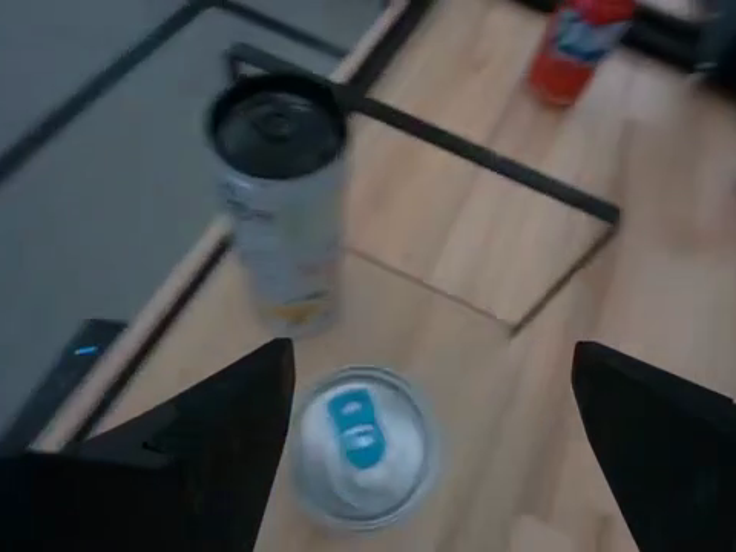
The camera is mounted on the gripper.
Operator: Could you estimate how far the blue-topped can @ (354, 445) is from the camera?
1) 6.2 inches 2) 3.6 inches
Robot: 1
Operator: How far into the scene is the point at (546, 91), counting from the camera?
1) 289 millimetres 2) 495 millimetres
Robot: 2
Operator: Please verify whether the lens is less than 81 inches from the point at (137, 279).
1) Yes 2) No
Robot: 1
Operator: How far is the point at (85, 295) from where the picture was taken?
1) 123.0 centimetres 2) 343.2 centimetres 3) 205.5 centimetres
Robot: 1
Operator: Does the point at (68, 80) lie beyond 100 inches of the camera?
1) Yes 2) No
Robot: 2
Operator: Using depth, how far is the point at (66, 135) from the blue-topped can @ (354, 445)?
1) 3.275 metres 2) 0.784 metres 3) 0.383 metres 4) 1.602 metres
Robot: 4
